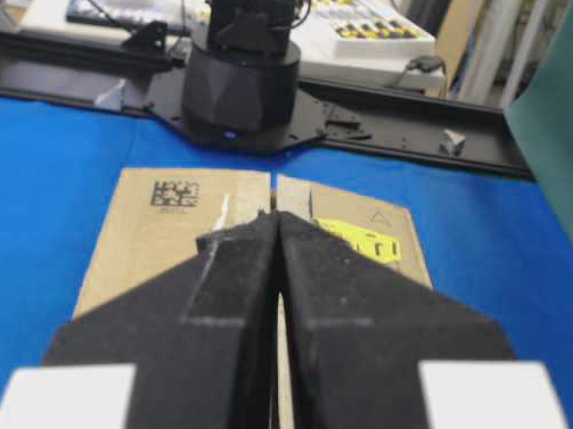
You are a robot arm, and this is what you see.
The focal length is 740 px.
From the lens, point <386, 242> is about 48.9 centimetres away.
From the lens, point <137, 23> is about 112.1 centimetres away.
From the lens, point <506, 77> is about 282.3 centimetres away.
From the lens, point <106, 261> is about 42.2 centimetres away.
